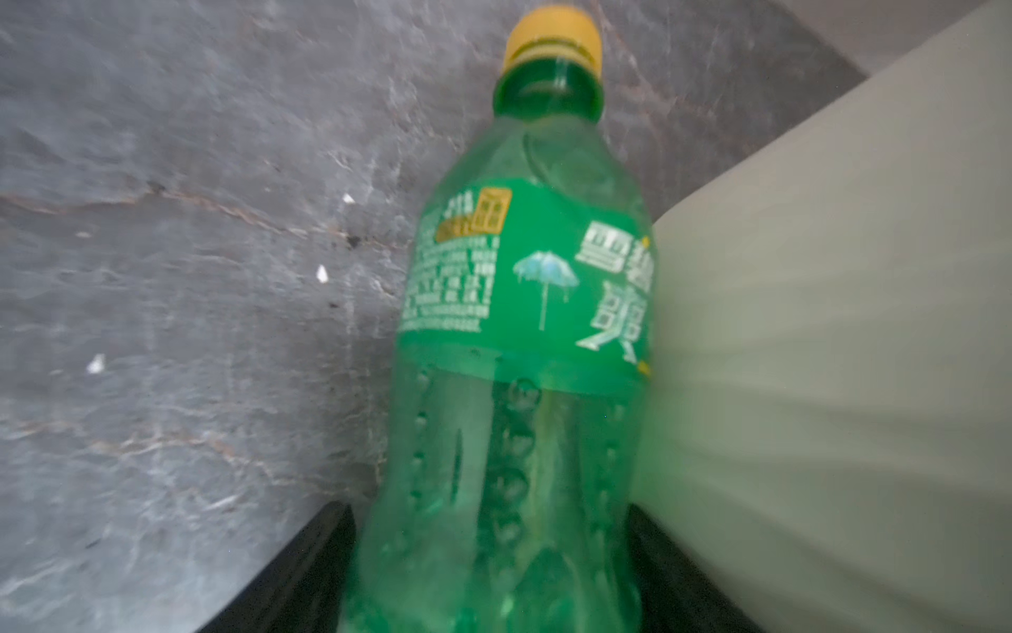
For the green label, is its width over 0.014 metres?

Yep

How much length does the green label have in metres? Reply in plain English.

The longest side of the green label is approximately 0.051 metres.

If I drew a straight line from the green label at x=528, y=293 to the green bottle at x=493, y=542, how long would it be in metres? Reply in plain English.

The green label at x=528, y=293 and the green bottle at x=493, y=542 are 0.040 metres apart.

